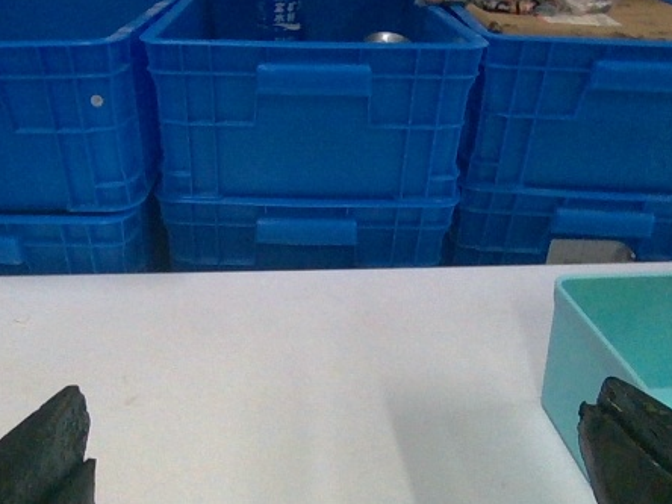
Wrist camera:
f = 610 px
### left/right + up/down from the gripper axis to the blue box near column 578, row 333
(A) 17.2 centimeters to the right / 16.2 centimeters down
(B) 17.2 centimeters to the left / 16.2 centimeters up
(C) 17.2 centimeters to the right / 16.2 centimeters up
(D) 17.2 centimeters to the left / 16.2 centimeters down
A

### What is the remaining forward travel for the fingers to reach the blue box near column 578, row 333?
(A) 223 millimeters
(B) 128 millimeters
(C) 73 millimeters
A

